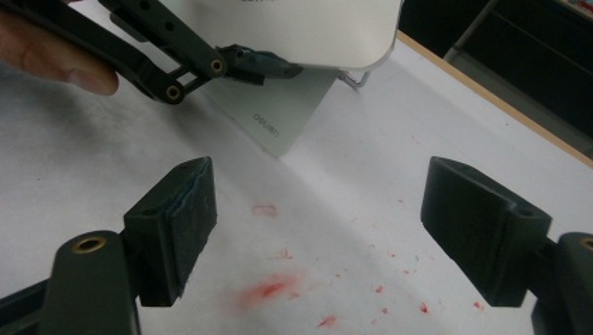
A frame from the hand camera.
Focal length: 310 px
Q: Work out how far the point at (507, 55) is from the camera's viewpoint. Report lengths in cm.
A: It's 145.7cm away.
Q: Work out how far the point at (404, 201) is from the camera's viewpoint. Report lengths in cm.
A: It's 21.9cm away.
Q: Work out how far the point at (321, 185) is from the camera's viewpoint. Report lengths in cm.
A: It's 20.2cm away.
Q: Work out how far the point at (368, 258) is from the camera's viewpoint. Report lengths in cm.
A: It's 17.8cm away.
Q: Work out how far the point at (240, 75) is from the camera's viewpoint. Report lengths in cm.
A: It's 14.8cm away.
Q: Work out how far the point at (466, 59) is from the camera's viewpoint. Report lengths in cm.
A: It's 154.1cm away.
